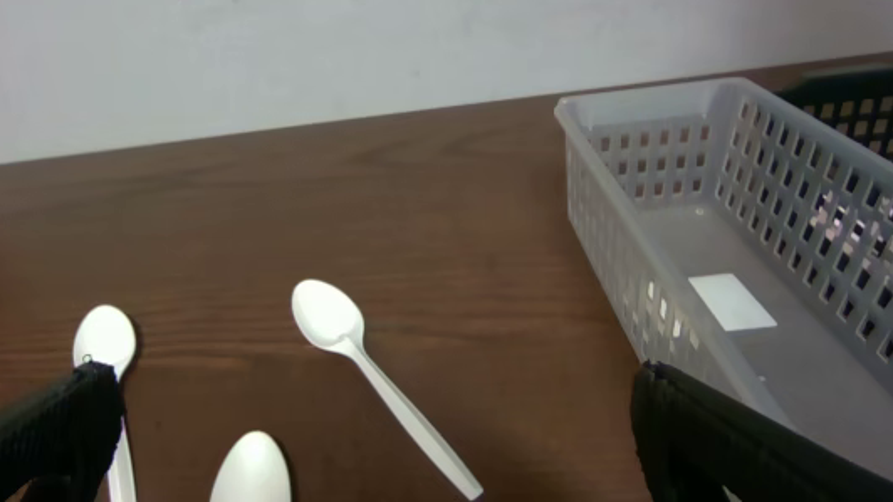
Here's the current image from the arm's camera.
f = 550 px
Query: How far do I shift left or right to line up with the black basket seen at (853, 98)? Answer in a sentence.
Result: The side-to-side move that centers the gripper on the black basket seen at (853, 98) is 31.0 centimetres right.
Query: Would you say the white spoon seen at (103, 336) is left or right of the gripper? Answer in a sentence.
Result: To grasp the white spoon seen at (103, 336), the jaws have to slide left.
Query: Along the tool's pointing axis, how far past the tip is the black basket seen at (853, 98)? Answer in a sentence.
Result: Only counting the approach direction, the black basket seen at (853, 98) is forward of the fingertip plane by 26.9 centimetres.
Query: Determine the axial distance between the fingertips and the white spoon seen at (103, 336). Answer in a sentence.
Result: The fingertips would draw even with the white spoon seen at (103, 336) after a forward move of 20.3 centimetres.
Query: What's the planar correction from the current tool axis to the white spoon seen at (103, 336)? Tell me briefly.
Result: Shift 17.1 centimetres left and 16.0 centimetres down.
